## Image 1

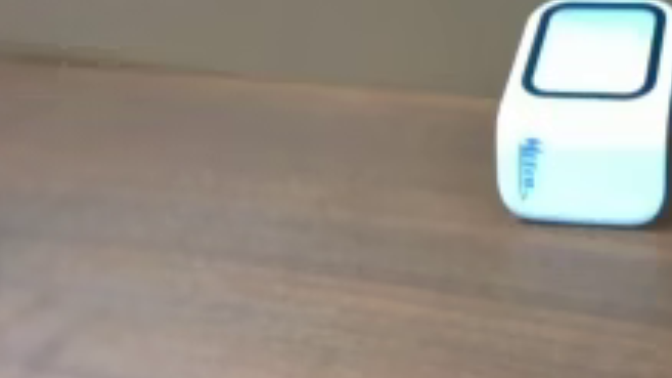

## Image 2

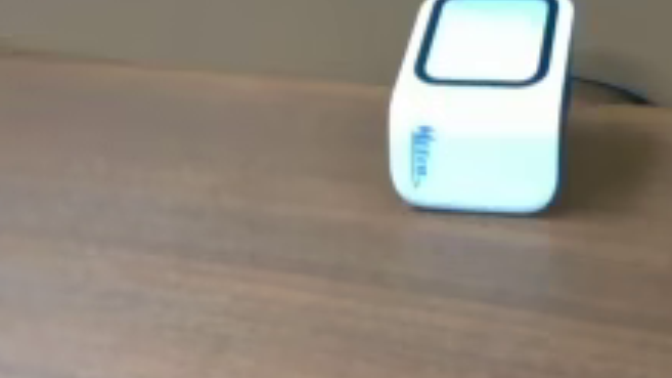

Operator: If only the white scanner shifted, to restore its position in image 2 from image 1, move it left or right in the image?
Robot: left
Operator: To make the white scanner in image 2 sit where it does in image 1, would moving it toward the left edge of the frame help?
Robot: no
